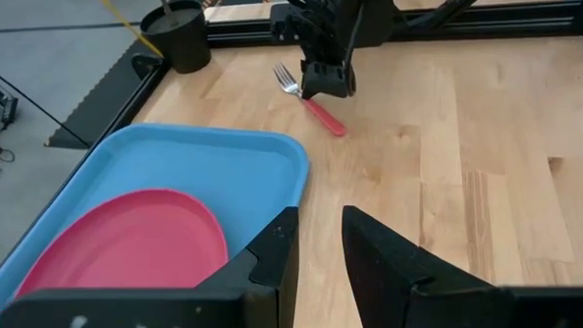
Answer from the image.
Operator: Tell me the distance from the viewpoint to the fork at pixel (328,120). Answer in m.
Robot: 0.471 meters from the camera.
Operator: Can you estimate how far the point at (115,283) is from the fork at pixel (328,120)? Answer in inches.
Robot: ~13.7 inches
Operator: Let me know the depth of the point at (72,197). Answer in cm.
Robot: Approximately 46.0 centimeters.
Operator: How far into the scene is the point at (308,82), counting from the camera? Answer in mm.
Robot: 387 millimeters from the camera.
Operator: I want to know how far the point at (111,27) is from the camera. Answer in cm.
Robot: I'd estimate 304.2 centimeters.
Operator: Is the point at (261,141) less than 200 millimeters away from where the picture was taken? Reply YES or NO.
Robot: NO.
